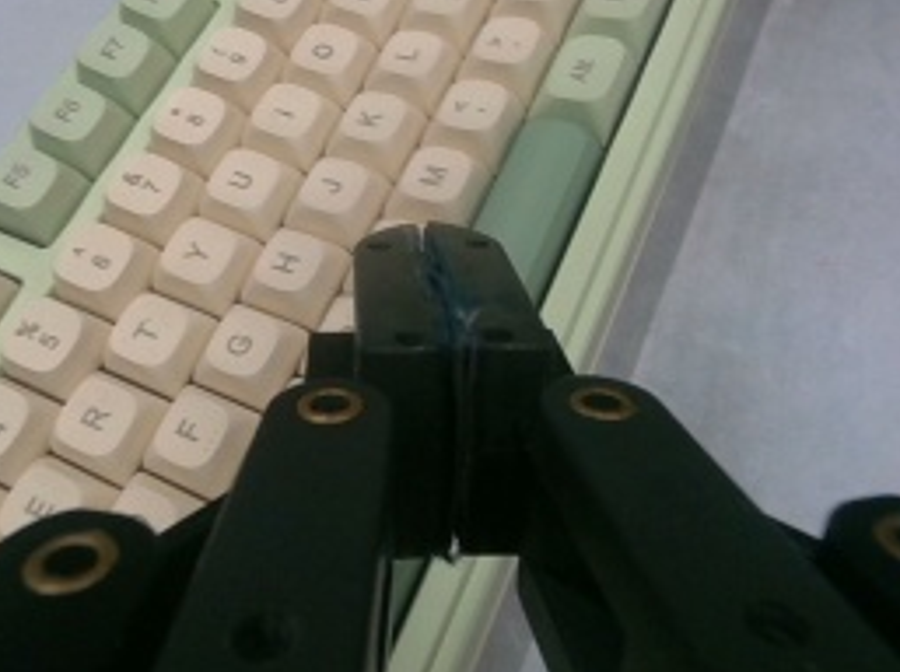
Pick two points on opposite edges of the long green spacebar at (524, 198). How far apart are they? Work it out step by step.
Physical size: about 1.7 cm
Edges: (496, 185), (573, 220)
Size in the image = sqrt((573 - 496)^2 + (220 - 185)^2) = 85 px
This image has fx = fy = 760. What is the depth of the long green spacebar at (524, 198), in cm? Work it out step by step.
Distance from the camera = focal length * physical size / size in the image = 760 * 1.7 / 85 = 15.2 cm
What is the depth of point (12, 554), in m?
0.062
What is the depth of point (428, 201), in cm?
15.0
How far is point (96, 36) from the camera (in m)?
0.176
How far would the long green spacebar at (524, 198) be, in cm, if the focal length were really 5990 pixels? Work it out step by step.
Distance from the camera = focal length * physical size / size in the image = 5990 * 1.7 / 85 = 119.8 cm
